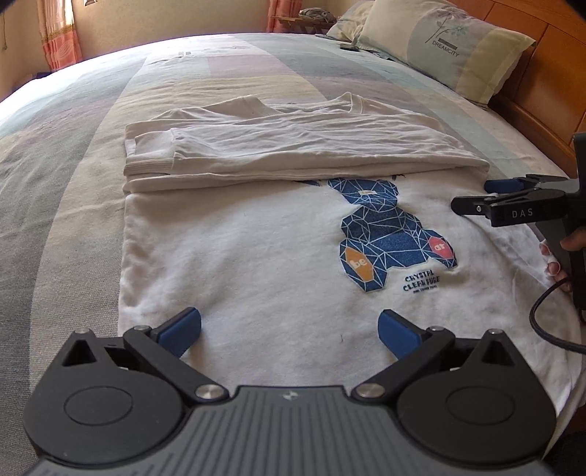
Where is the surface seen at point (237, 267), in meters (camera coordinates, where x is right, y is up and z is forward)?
(-0.033, -0.012, 0.169)

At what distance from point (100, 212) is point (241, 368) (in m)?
0.170

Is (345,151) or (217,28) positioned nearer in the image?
(345,151)

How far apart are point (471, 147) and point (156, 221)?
1.530ft

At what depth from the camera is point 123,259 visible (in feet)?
0.510

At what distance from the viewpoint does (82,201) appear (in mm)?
190

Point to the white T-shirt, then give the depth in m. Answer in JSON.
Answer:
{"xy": [238, 256], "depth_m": 0.174}

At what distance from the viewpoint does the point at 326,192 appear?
226 millimetres

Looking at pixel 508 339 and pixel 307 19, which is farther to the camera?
pixel 307 19

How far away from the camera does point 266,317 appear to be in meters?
0.150

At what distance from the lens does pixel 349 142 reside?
0.898 ft

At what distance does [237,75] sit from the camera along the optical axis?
42.7cm

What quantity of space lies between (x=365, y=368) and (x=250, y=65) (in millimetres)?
592

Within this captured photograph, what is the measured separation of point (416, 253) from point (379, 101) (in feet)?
1.113

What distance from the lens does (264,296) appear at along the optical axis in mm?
158

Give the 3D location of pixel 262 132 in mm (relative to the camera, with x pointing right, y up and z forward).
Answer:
(-30, 122, 270)

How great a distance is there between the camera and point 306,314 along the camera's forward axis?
0.154m

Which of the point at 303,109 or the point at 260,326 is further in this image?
the point at 303,109
